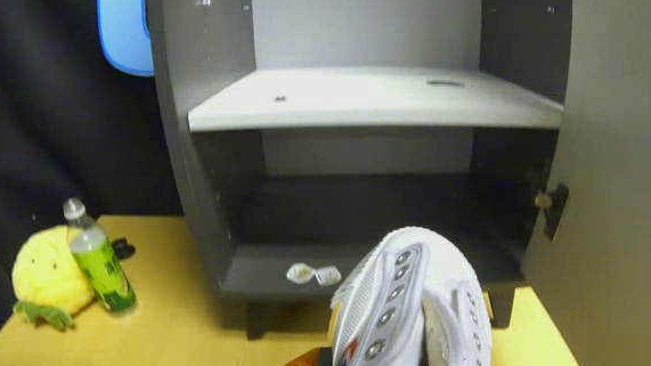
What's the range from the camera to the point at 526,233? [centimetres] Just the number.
37.1
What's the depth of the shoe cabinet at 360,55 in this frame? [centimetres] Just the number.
52.9
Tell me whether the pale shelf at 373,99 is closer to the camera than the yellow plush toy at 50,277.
Yep.
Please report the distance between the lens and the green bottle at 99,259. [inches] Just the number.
16.6
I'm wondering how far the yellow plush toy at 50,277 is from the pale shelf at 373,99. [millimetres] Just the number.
524
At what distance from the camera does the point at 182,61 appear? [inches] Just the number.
11.2
